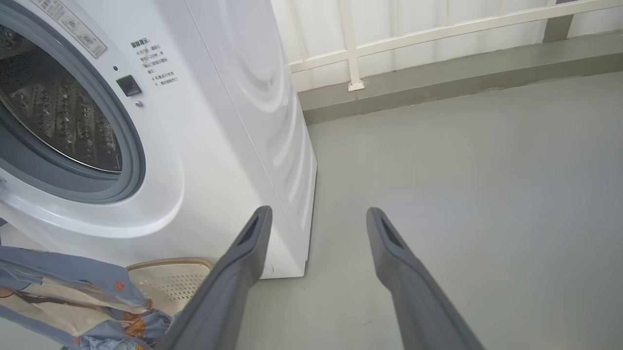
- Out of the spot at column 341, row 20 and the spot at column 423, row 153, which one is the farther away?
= spot at column 341, row 20
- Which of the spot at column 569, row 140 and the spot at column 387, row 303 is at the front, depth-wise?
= spot at column 387, row 303
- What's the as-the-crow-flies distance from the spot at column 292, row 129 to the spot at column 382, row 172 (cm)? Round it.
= 29
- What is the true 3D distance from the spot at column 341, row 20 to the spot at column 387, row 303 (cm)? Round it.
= 91
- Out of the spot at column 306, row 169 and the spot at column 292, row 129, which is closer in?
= spot at column 292, row 129
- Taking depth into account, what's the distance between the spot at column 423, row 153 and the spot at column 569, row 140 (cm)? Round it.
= 34
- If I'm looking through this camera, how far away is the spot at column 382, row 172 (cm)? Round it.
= 68
